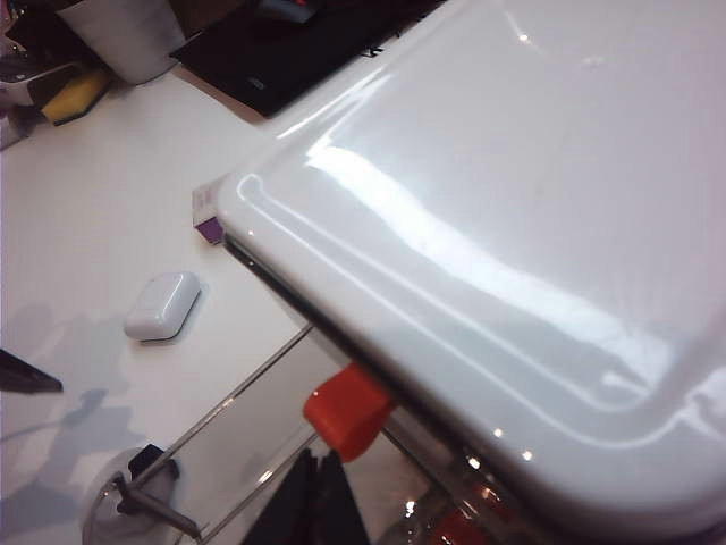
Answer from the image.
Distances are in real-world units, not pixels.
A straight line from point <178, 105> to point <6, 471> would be 50.2 cm long.
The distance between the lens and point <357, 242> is 10.5 cm.
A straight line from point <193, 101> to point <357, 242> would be 65.8 cm long.
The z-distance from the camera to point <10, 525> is 30.4 cm.
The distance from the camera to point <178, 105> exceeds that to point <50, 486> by 37.9 cm.
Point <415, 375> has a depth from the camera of 8.0 cm.
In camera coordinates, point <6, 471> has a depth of 33.7 cm.
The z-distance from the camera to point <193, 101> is 68.2 cm.
